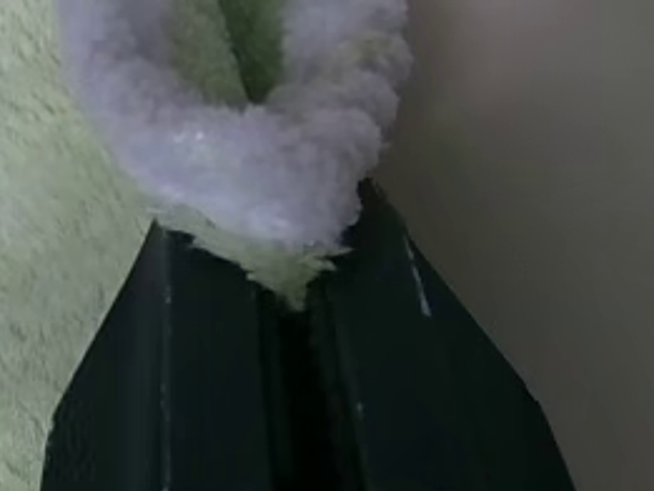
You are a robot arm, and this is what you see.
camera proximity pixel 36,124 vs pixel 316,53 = pixel 316,53
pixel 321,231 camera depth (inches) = 3
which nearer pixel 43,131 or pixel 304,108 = pixel 304,108
